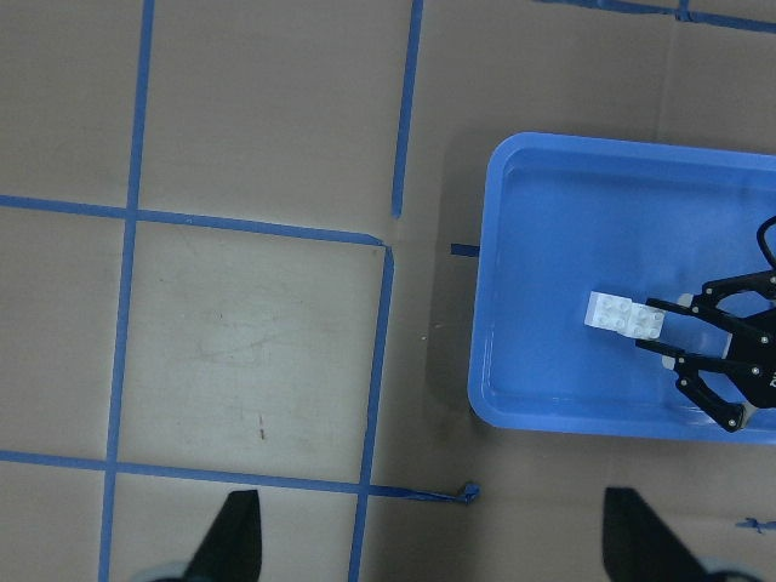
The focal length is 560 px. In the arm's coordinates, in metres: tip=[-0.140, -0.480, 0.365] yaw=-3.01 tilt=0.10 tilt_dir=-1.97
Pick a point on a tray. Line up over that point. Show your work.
Tray: at (605, 418)
Where the gripper would land: (388, 341)
Gap right in the image: about 0.199 m
Gap up in the image: about -0.073 m
Image right, in the arm's axes = (cos(yaw), sin(yaw)) = (cos(-3.01), sin(-3.01)) = (-0.991, -0.131)
Image up, in the arm's axes = (-sin(yaw), cos(yaw)) = (0.131, -0.991)
Move = gap right * image right + gap up * image up = 0.199 * (-0.991, -0.131) + (-0.073) * (0.131, -0.991) = (-0.207, 0.046) m
New position = tip + move = (-0.140, -0.480) + (-0.207, 0.046) = (-0.347, -0.434) m
Length of the move = sqrt((-0.207)^2 + 0.046^2) = 0.212 m
Already lined up (within 0.02 m)? 0.212 >= 0.02, so no
